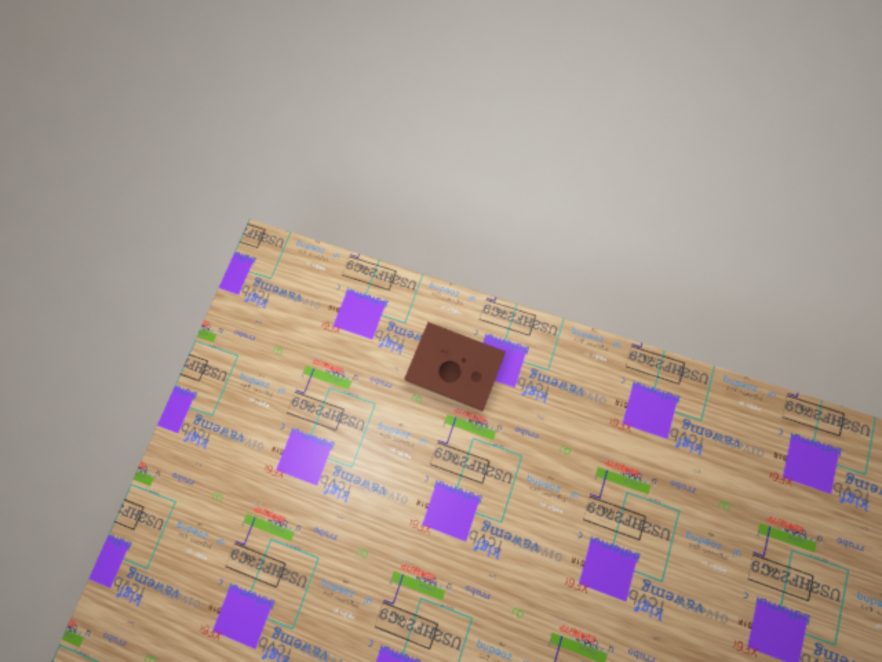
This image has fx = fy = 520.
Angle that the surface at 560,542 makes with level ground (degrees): 0 degrees
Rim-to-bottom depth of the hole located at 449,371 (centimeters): 2.5 centimeters
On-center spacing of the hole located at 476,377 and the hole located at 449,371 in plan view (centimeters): 5.2 centimeters
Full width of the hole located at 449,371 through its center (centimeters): 4.3 centimeters
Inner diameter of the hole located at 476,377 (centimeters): 2.0 centimeters
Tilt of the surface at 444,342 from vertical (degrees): 90 degrees
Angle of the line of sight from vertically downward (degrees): 13 degrees
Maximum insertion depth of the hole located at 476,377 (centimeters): 1.0 centimeters
